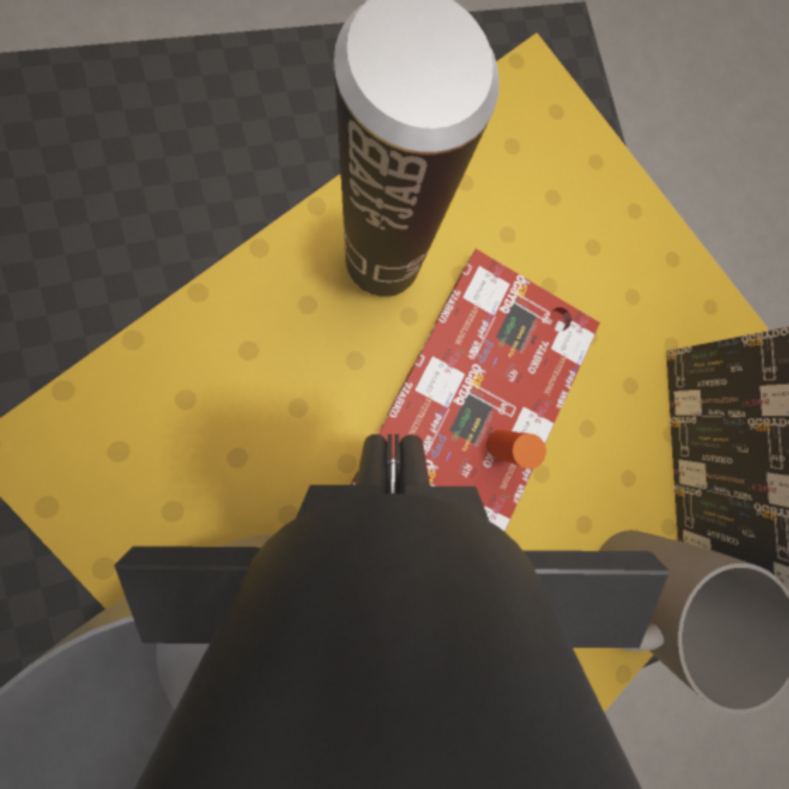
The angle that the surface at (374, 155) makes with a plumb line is 0 deg.
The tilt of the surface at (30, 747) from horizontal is 85 deg.
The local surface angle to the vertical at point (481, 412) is 90 deg.
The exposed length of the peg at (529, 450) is 3.7 cm.
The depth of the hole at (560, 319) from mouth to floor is 0.8 cm.
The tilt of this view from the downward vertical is 8 deg.
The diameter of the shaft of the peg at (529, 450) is 2.0 cm.
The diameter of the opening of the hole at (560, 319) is 1.8 cm.
